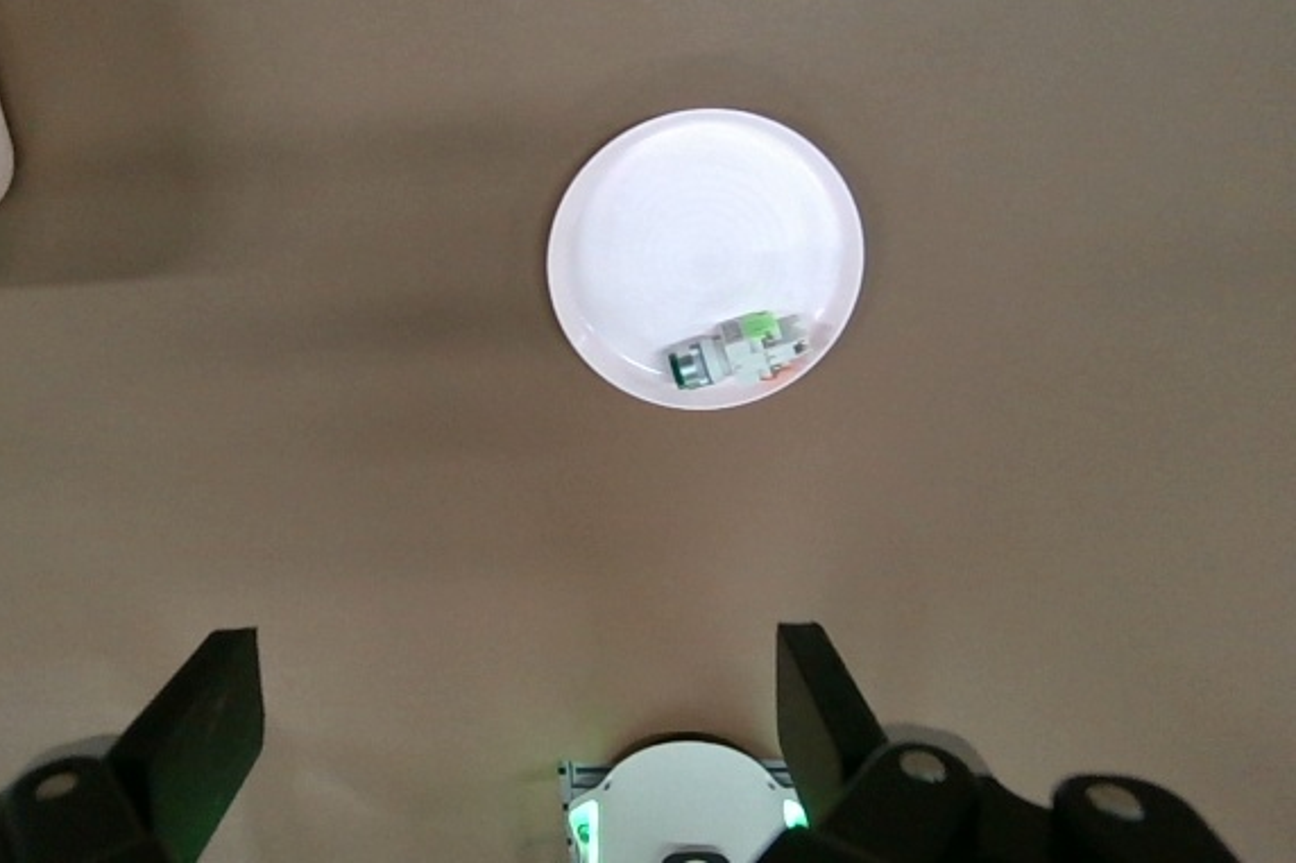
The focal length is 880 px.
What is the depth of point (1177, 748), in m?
0.652
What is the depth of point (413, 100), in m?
0.509
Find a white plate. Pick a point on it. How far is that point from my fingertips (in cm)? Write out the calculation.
Where the fingertips would meet: pixel (518, 642), depth ~ 16.4 cm
White plate: pixel (710, 216), depth ~ 52.0 cm
Ahead = object depth - fingertip depth = 52.0 - 16.4 = 35.6 cm
Right of the fingertips ~ 9.0 cm
Down from the fingertips ~ -12.3 cm
Distance = sqrt(ahead**2 + right**2 + down**2) = sqrt(35.6**2 + 9.0**2 + (-12.3)**2) = 38.7 cm
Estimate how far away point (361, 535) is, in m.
0.619
